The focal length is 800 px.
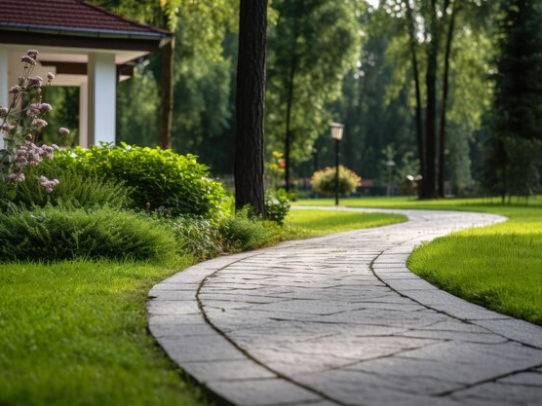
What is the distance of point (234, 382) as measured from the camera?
3.58 m

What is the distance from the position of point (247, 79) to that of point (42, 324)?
26.8ft

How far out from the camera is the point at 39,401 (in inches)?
127

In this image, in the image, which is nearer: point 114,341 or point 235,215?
point 114,341

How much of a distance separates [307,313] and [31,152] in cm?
413

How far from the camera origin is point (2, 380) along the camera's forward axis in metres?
3.51

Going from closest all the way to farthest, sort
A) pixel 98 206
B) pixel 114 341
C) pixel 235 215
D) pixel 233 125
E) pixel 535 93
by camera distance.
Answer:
pixel 114 341 < pixel 98 206 < pixel 235 215 < pixel 535 93 < pixel 233 125

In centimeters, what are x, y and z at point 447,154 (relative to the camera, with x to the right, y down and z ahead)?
(1333, -367, 6035)

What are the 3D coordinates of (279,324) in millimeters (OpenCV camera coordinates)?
(51, 747, 4906)

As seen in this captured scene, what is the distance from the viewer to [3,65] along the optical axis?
15.7 meters

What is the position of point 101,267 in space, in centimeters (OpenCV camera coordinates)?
(-153, 58, 722)

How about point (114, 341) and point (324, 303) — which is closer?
point (114, 341)

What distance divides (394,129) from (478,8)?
40.6 meters

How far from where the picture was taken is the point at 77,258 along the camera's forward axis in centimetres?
768

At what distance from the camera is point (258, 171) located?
12289 mm

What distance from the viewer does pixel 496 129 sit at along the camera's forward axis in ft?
98.4

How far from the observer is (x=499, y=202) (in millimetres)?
27863

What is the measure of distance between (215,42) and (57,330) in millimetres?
20344

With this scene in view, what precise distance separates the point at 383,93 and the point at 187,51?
1590 inches

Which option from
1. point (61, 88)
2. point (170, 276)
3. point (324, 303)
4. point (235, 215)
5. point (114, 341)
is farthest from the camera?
point (61, 88)

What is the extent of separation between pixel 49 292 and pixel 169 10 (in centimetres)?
1395

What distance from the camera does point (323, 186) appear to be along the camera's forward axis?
33505 millimetres

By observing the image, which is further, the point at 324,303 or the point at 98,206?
the point at 98,206
